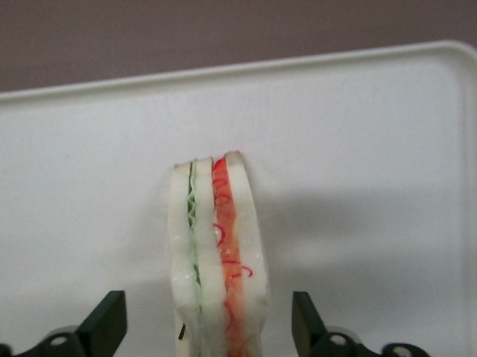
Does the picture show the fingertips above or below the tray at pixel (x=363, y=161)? Below
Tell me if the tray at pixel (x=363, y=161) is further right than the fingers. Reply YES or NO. YES
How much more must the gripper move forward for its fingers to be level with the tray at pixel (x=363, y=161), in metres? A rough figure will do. Approx. 0.06 metres
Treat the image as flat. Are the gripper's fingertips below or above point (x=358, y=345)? Above
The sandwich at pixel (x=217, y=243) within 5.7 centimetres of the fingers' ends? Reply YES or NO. YES
